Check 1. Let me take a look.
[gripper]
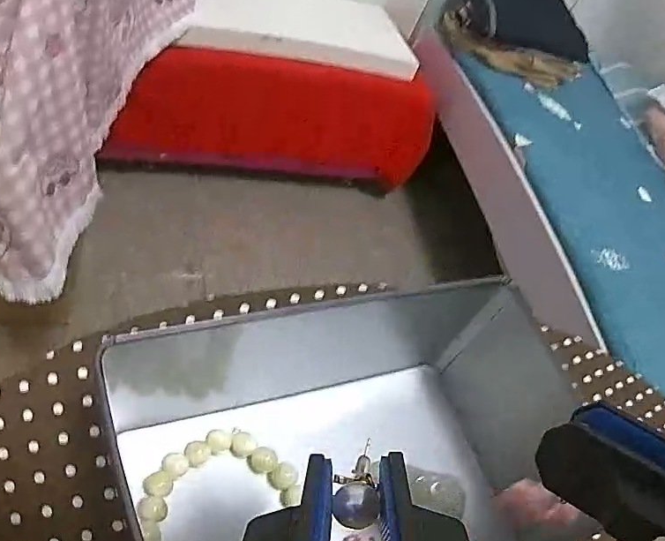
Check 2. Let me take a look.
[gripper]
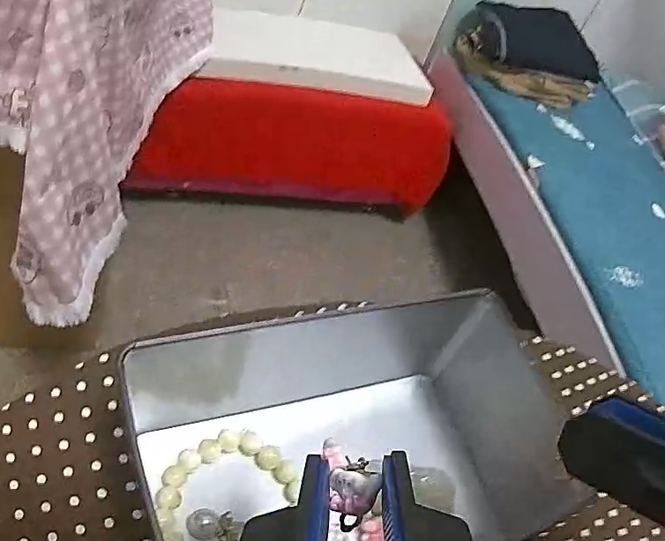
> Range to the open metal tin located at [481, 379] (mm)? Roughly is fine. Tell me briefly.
Roughly 219 mm.
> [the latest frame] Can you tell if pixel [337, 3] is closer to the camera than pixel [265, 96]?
no
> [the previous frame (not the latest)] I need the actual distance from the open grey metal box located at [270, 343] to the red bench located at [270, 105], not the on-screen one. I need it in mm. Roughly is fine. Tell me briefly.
It comes to 1035 mm.
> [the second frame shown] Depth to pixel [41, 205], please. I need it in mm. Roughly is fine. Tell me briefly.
Looks like 536 mm.
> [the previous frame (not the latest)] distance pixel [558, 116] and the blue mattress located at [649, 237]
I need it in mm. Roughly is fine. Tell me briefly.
It comes to 363 mm.
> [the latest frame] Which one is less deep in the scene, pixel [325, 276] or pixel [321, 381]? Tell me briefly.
Pixel [321, 381] is the nearer one.
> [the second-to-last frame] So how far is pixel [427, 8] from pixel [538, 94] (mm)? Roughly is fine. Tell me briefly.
401 mm
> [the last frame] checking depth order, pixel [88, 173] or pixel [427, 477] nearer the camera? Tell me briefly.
Pixel [427, 477] is in front.
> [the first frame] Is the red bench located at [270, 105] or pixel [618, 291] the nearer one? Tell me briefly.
Pixel [618, 291].
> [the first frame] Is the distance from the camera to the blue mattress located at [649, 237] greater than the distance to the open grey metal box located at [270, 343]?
yes
